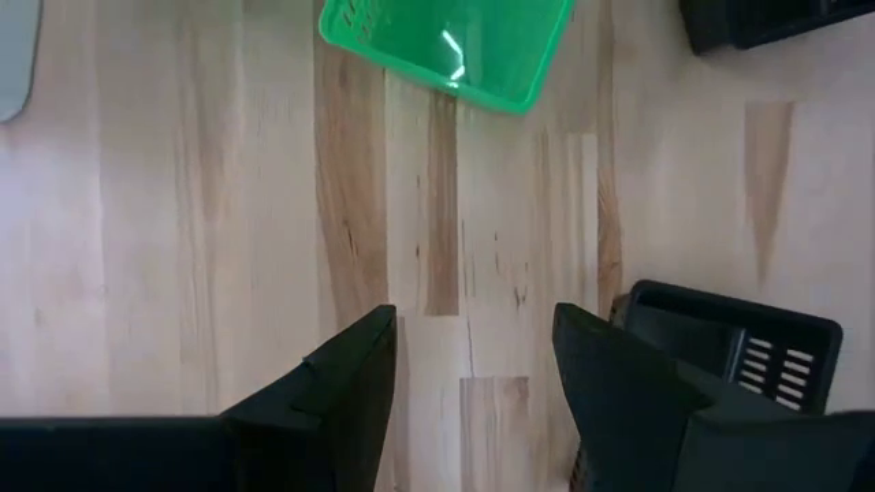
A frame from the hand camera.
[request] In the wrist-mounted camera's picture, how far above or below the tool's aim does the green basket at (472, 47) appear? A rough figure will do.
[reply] 0.08 meters up
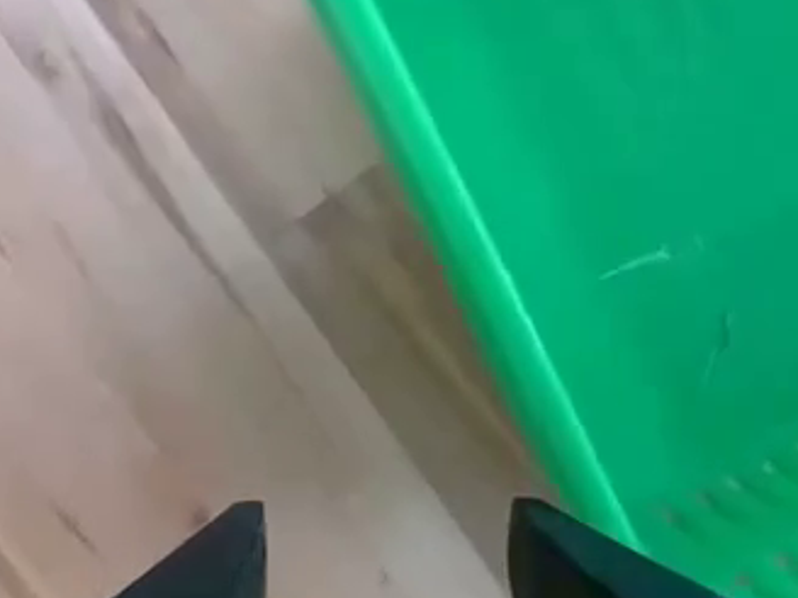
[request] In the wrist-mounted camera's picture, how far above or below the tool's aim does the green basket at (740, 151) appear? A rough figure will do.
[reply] 0.05 meters up
